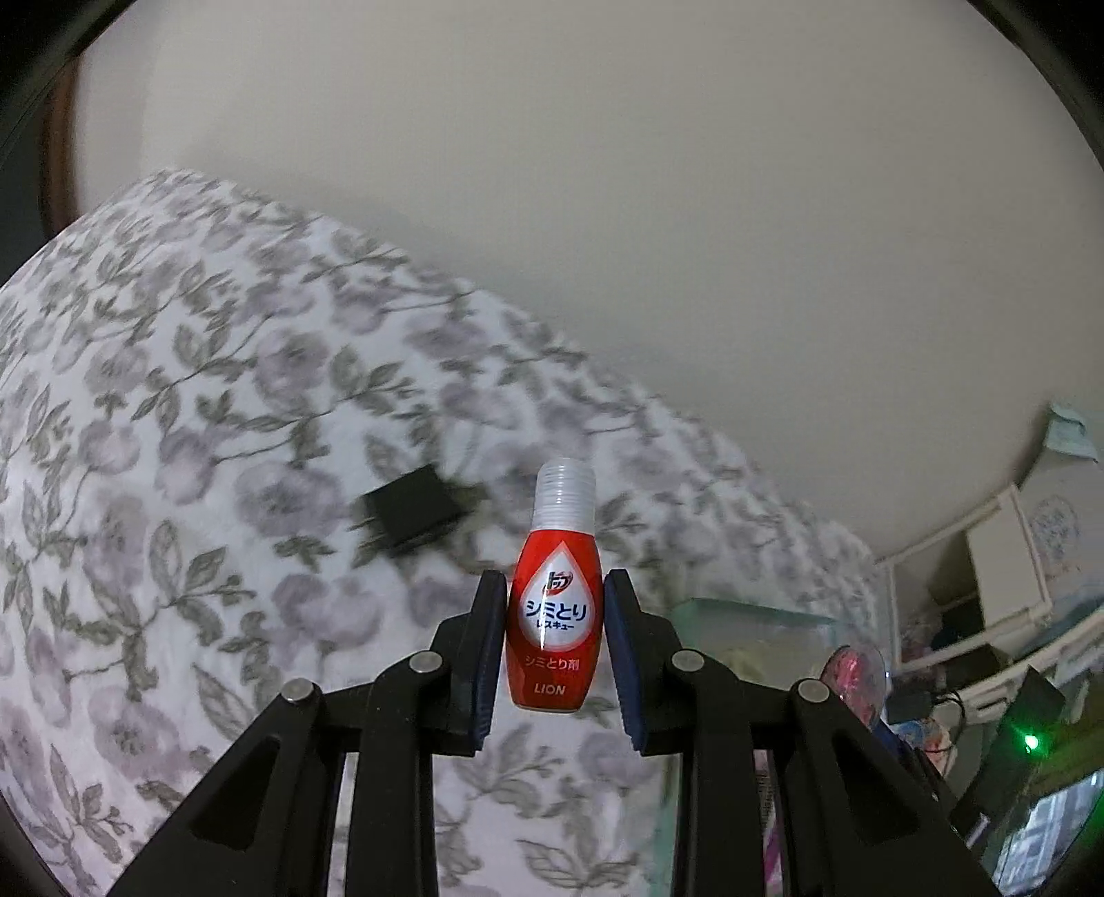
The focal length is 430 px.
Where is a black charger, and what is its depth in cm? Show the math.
Position in the image: (412, 510)
Endpoints: (398, 477), (429, 540)
Apparent size = √((429 − 398)² + (540 − 477)²) = 70 px
True size ≈ 4.4 cm
Distance from the camera = focal length × true size ÷ apparent size = 430 × 4.4 ÷ 70 = 27.0 cm
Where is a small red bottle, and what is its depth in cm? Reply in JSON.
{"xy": [555, 606], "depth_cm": 11.5}
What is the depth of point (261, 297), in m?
0.30
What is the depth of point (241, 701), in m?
0.17
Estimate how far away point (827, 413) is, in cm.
42.5
